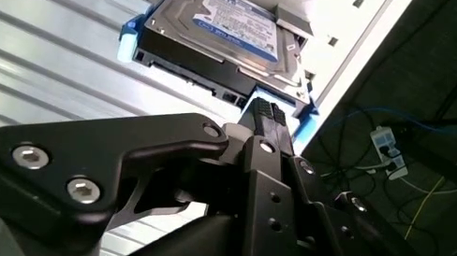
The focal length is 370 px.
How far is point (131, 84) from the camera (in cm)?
38.1
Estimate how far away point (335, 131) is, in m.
1.339
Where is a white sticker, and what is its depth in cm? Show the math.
Position in the image: (246, 26)
Opposite edges: (203, 4), (277, 41)
Apparent size = sqrt((277 - 203)^2 + (41 - 4)^2) = 83 px
True size: about 5.7 cm
Distance from the camera = focal length * true size / apparent size = 370 * 5.7 / 83 = 25.4 cm
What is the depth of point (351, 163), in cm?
141.0
